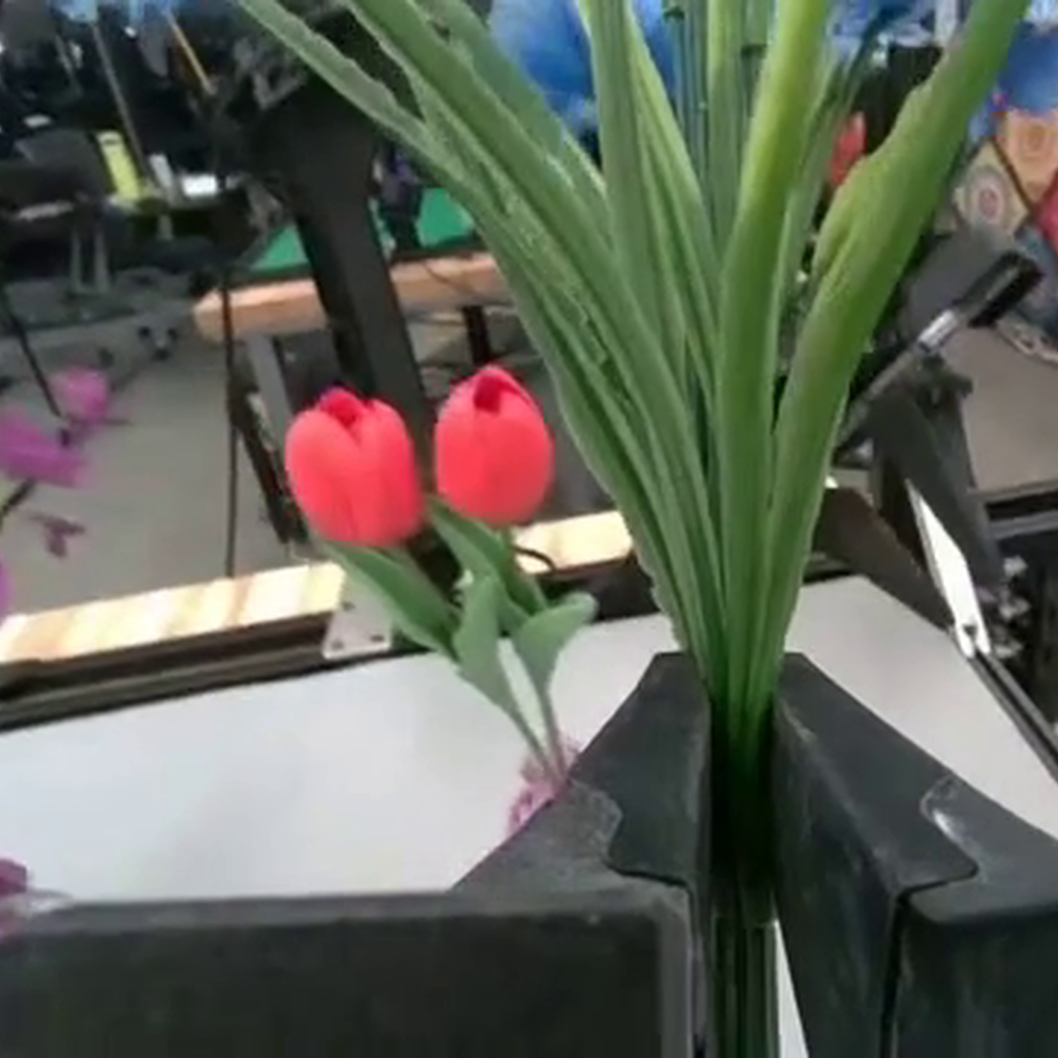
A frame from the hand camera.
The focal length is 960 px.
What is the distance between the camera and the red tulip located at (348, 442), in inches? 10.4 in
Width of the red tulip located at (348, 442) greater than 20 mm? yes
